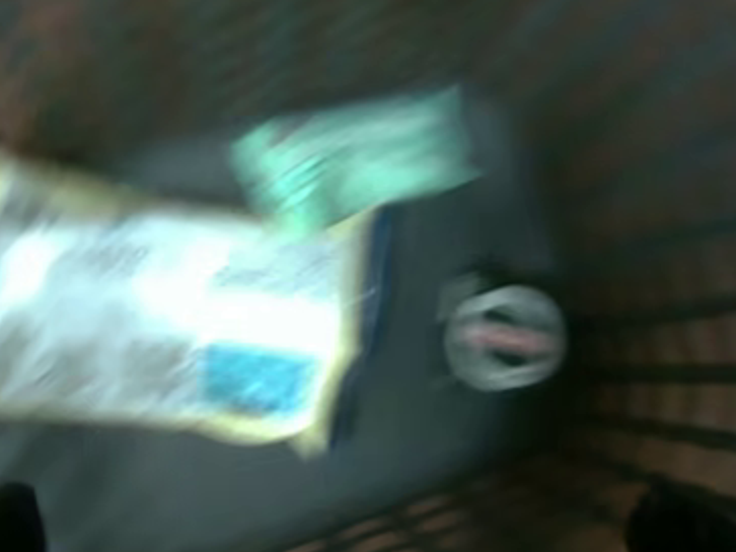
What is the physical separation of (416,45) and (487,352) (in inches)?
6.98

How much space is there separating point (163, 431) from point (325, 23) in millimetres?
225

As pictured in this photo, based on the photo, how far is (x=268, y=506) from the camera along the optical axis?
1.166ft

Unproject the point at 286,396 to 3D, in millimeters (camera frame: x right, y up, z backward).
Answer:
(-45, -66, -360)

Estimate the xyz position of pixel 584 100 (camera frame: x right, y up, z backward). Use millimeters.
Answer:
(108, 88, -336)

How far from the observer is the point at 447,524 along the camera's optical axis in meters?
0.33

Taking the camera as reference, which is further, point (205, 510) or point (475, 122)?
point (475, 122)

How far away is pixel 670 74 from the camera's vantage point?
0.29m

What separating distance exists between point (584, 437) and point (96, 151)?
311mm

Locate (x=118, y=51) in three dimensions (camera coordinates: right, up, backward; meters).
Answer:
(-0.109, 0.097, -0.281)

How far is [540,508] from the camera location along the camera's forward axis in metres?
0.32

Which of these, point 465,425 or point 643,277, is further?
point 465,425

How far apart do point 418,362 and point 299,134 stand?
6.03 inches

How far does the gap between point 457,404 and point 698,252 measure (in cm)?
15.8

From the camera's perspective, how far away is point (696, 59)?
0.902ft

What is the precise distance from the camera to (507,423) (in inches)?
15.41

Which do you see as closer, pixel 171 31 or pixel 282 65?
pixel 171 31

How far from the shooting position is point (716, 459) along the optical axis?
0.28m

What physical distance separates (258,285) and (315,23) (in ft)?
0.47

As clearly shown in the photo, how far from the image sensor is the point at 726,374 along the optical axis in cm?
29.2

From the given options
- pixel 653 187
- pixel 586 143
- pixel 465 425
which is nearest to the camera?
pixel 653 187

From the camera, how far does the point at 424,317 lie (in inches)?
15.65

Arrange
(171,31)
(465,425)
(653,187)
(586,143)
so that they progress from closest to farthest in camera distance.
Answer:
(171,31)
(653,187)
(586,143)
(465,425)
